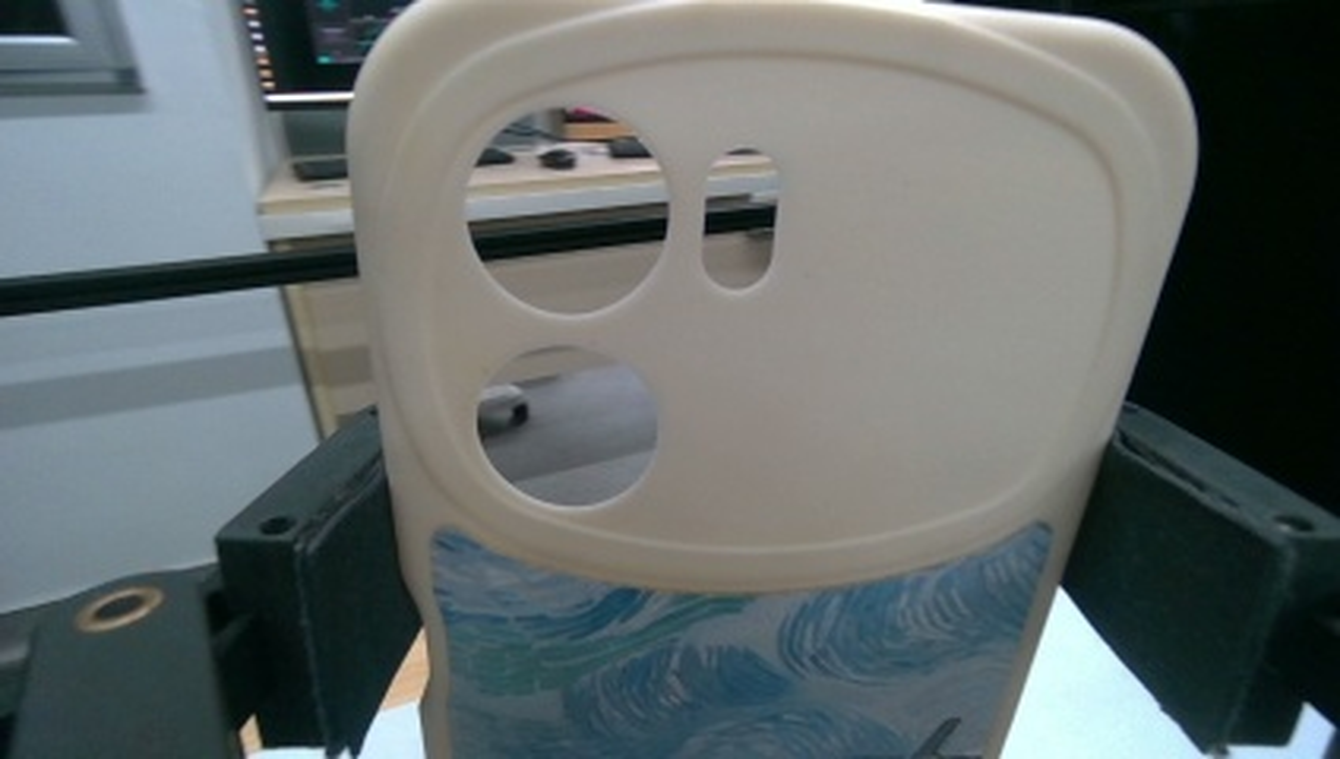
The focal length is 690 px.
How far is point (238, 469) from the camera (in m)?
1.274
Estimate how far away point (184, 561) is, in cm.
129.8
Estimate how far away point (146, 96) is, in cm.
101.7
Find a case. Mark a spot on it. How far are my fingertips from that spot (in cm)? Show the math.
Where the fingertips would meet: pixel (729, 424), depth ≈ 11.4 cm
Case: pixel (791, 352), depth ≈ 6.7 cm
Forward = object depth − fingertip depth = 6.7 − 11.4 = -4.7 cm
Right of the fingertips ≈ 0.2 cm
Down from the fingertips ≈ -1.0 cm
Straight-line distance = √(forward² + right² + down²) = √((-4.7)² + 0.2² + (-1.0)²) = 4.8 cm
